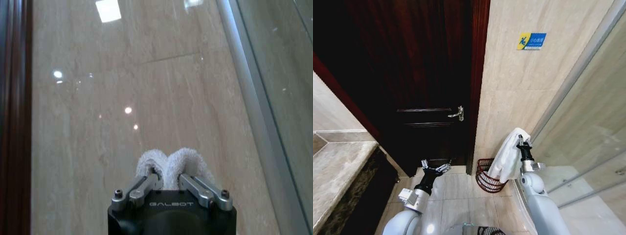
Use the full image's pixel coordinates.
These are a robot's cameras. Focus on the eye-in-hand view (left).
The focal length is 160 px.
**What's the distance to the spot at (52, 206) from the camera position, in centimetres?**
36.1 cm.

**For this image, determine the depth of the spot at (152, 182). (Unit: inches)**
6.3 in.

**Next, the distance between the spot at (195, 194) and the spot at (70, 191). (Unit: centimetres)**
33.3 cm.

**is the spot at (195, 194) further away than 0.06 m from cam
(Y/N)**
Y.

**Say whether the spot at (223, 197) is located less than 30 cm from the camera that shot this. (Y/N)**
Y.

